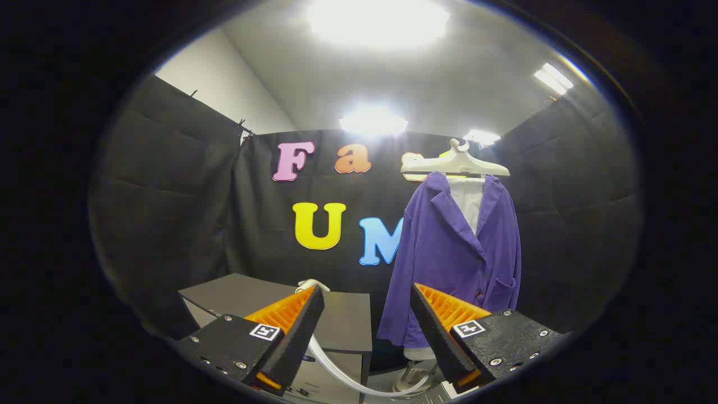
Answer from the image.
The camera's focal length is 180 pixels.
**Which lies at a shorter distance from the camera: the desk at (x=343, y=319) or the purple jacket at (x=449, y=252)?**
desk

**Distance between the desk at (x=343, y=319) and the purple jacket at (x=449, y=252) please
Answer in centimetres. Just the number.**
33.4

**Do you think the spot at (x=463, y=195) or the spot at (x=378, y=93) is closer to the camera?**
spot at (x=463, y=195)

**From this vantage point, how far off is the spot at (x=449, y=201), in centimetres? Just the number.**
45.2

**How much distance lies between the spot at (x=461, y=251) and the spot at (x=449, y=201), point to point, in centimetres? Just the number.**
15.8

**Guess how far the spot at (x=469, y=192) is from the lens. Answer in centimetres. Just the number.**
48.3

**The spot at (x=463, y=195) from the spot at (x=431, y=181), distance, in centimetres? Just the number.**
10.9

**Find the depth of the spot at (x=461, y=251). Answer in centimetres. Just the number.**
42.9

